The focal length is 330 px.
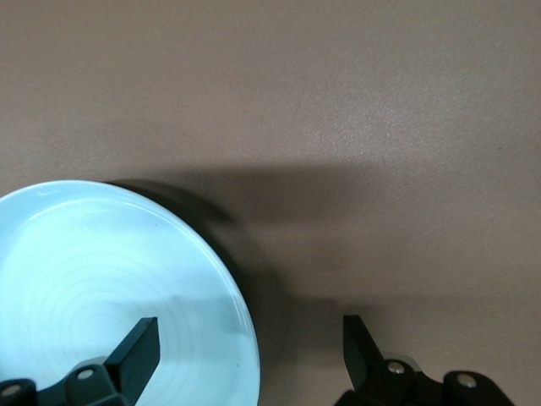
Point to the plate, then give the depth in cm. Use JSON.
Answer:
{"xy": [102, 288], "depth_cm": 18.4}

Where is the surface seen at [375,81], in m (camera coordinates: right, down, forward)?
(0.048, -0.057, 0.152)

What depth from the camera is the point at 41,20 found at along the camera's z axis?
0.562 ft

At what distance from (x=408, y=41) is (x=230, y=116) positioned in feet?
0.296

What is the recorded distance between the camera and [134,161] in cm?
17.4

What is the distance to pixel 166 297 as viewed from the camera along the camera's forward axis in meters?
0.179

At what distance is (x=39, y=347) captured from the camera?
0.641ft

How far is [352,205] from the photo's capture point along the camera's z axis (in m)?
0.161

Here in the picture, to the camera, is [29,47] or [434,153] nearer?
[434,153]

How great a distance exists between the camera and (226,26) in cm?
15.9

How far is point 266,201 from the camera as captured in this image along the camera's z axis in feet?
0.549

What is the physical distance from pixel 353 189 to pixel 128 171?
0.119 m

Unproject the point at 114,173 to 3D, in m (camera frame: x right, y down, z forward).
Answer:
(-0.086, -0.017, 0.177)

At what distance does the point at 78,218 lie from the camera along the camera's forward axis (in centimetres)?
18.0

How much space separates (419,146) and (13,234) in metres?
0.226

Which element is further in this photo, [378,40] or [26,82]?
[26,82]

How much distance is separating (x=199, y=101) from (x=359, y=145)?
0.082 meters
